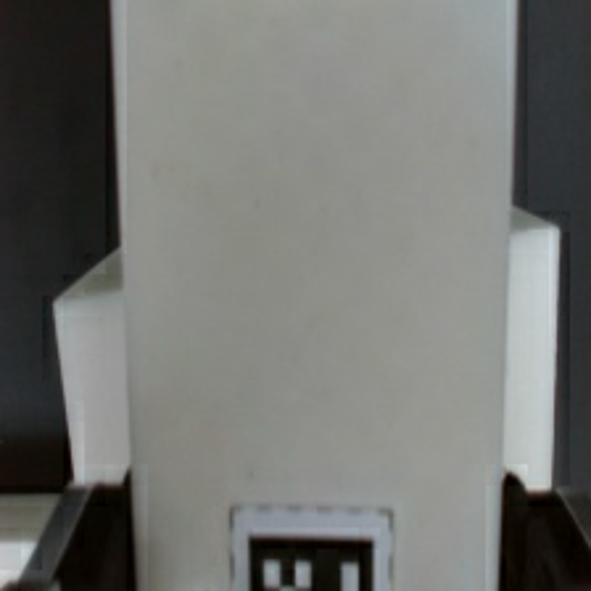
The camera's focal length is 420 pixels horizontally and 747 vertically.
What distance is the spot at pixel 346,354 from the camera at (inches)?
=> Around 3 in.
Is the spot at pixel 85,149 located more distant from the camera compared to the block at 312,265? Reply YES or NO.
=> YES.
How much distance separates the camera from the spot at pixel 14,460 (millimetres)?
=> Its depth is about 246 mm.
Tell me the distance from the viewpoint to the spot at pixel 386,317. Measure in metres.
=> Close to 0.07 m.
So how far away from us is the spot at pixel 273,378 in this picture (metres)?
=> The spot at pixel 273,378 sits about 0.07 m away.
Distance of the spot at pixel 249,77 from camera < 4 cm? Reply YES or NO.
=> NO.
